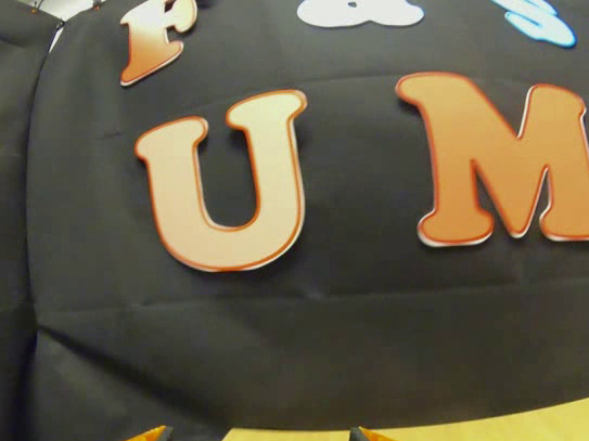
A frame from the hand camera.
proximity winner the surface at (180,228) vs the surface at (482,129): The surface at (482,129)
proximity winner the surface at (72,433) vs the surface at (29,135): The surface at (72,433)
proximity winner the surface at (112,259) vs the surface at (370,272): The surface at (370,272)
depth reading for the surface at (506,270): 50.9 centimeters
